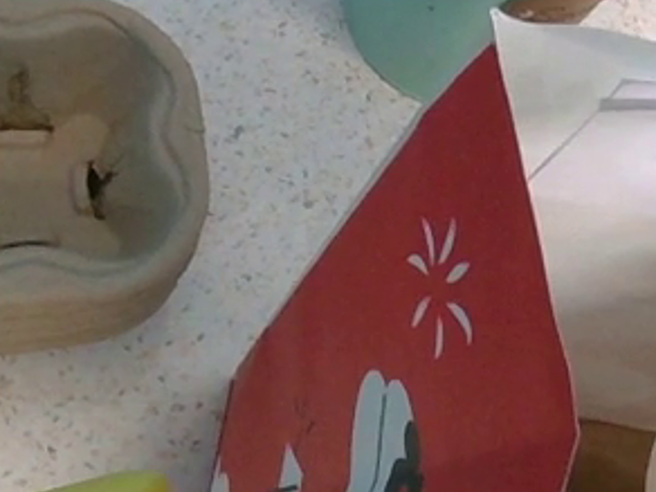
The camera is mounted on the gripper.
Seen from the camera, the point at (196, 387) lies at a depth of 13.8 inches.
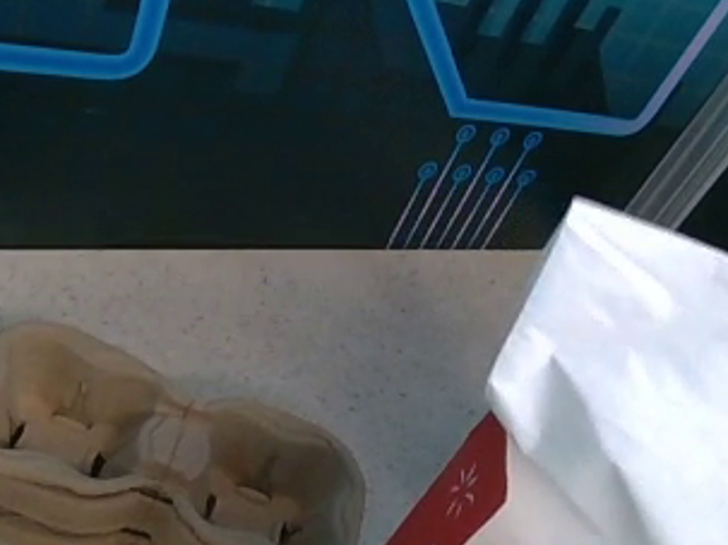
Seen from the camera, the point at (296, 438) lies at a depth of 20.3 inches.
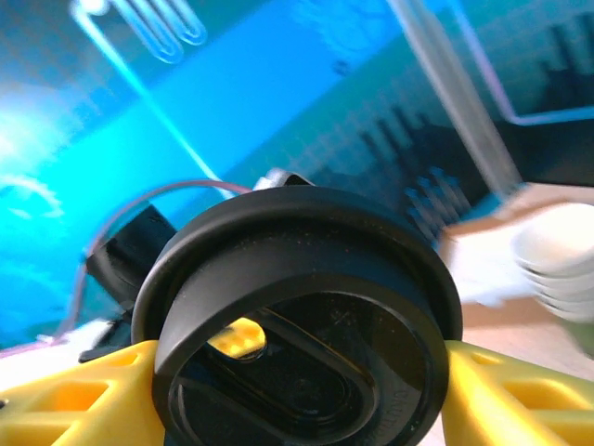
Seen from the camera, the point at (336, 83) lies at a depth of 28.0 inches.
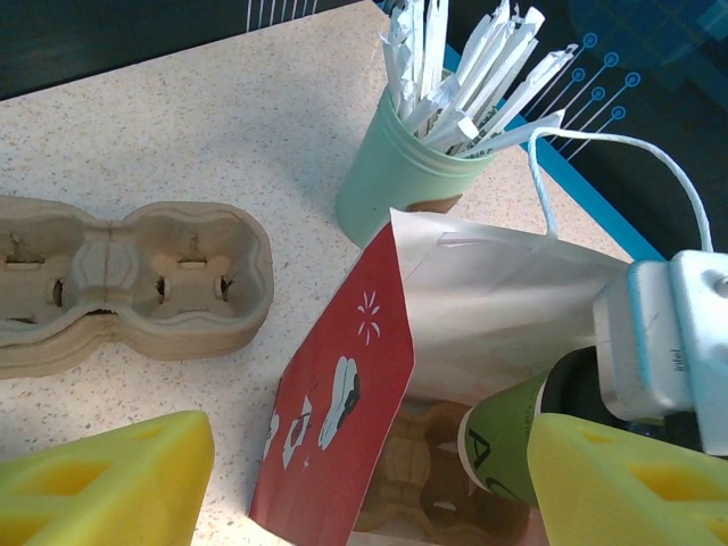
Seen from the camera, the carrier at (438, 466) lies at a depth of 13.7 inches.
